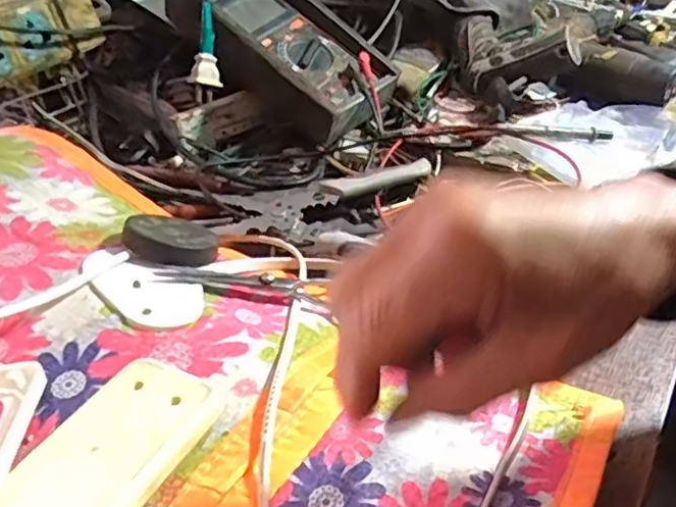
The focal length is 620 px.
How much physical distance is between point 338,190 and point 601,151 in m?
0.24

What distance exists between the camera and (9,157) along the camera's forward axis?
48.3cm

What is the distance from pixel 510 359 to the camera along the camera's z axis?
0.20 metres

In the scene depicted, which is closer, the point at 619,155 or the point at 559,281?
the point at 559,281

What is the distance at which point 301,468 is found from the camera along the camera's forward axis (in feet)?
0.97

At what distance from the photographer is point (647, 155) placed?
0.53m

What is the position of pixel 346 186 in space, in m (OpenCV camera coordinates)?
(0.010, -0.054, 0.506)

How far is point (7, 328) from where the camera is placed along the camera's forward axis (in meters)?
0.36

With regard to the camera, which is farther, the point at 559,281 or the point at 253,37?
the point at 253,37

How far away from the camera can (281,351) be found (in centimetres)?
35.1

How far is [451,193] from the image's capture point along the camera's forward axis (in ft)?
0.71

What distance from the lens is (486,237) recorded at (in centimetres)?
18.7

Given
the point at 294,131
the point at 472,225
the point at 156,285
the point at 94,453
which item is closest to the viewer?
the point at 472,225

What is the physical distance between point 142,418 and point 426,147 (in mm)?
351

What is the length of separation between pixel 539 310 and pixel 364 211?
0.33m

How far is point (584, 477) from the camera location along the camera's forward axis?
0.29 m

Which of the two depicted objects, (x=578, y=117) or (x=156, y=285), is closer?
(x=156, y=285)

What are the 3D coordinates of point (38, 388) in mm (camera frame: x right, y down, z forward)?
(-144, 66, 322)

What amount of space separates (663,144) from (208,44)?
16.14 inches

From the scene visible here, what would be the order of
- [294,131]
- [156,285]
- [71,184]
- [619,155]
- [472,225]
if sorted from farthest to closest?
[294,131] > [619,155] > [71,184] > [156,285] > [472,225]

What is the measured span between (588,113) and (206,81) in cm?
35.8

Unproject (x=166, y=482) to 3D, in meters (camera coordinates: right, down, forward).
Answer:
(-0.075, 0.103, 0.288)

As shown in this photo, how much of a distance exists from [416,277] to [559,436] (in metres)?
0.18
